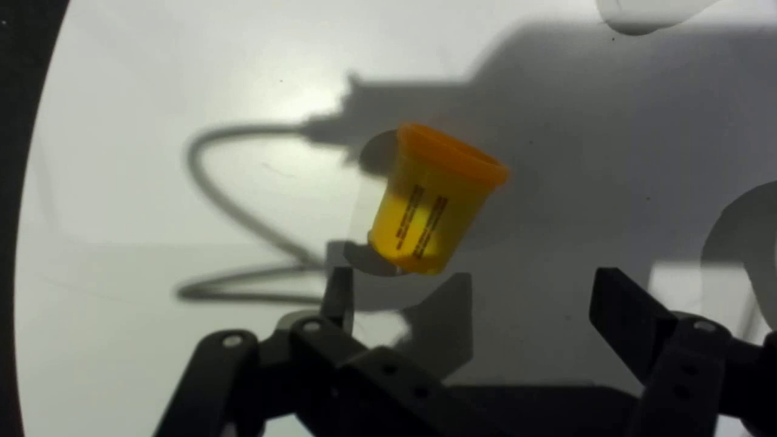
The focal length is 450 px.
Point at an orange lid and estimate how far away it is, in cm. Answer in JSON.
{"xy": [425, 141], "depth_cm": 17.3}
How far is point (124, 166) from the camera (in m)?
0.22
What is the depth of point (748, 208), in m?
0.23
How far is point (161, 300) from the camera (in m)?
0.23
